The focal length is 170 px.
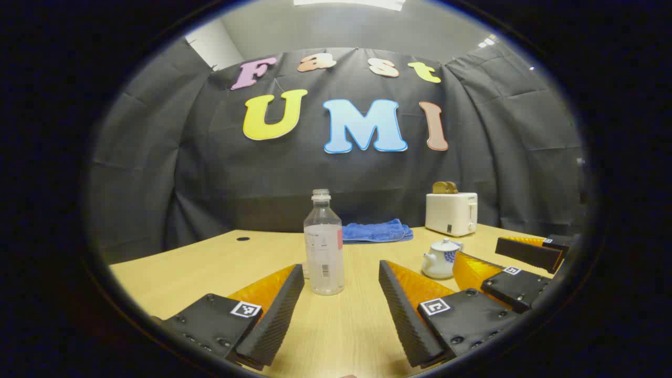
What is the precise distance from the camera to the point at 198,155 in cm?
71.7

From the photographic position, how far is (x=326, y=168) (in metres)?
0.728

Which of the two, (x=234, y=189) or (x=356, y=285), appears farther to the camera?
(x=234, y=189)

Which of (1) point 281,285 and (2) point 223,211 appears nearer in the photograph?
(1) point 281,285

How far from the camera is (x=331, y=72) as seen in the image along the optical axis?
0.739 metres

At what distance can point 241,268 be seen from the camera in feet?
1.172

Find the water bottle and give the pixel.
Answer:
(324, 244)

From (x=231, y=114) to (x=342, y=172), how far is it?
2.477 ft

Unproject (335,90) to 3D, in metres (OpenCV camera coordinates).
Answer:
(-0.006, -0.611, 0.733)

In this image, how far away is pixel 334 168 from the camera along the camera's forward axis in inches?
28.63

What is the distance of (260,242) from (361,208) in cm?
46.5

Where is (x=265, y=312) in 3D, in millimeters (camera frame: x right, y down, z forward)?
(-42, 81, 68)

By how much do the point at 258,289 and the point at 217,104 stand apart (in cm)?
119.0

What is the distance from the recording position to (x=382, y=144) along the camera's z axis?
0.718m

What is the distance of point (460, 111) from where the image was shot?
0.732 meters

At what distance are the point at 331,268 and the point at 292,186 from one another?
21.05 inches

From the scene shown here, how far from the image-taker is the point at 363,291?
27.1 centimetres
